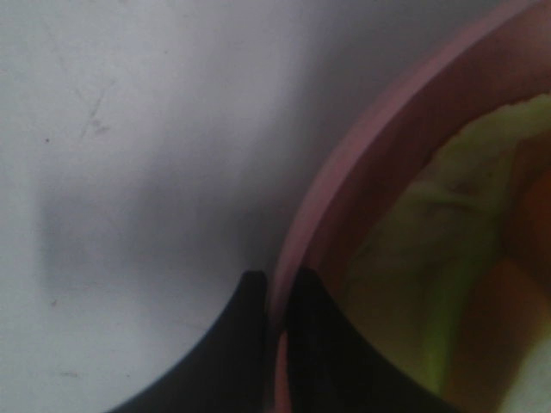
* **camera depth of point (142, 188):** 12cm.
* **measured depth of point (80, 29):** 11cm.
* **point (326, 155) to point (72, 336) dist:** 9cm.
